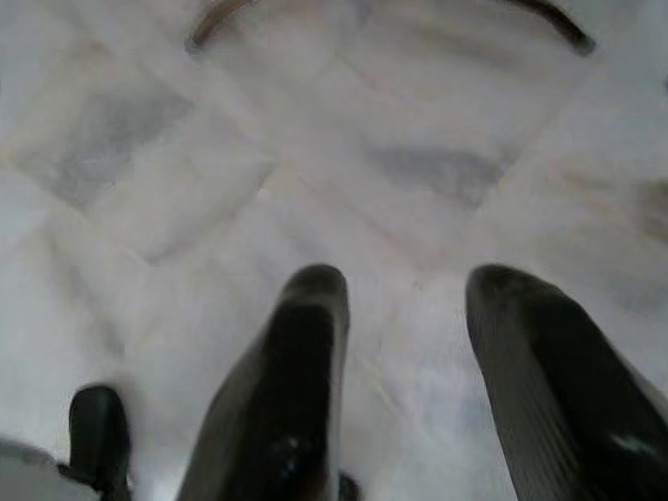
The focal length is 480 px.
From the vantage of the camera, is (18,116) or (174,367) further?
(18,116)

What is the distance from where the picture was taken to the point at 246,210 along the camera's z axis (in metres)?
0.71

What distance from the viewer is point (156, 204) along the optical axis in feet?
2.39

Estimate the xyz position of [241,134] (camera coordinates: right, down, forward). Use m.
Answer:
(-0.144, -0.181, 0.756)

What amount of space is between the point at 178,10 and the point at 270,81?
0.23 metres

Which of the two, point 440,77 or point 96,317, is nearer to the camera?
point 96,317

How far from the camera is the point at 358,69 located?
798 mm

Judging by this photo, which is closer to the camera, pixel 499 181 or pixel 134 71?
pixel 499 181

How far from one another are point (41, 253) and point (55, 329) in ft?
0.40

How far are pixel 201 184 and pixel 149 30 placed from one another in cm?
33.3

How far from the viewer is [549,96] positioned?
30.80 inches

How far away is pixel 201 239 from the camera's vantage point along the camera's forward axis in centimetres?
70.6

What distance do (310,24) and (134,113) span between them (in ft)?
1.09

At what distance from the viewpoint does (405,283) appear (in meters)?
0.66

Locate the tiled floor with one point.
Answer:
(438, 151)

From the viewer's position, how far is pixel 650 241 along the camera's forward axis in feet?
2.19

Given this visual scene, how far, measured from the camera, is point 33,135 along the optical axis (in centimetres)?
80.2

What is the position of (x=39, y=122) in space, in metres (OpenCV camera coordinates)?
(-0.493, -0.214, 0.811)
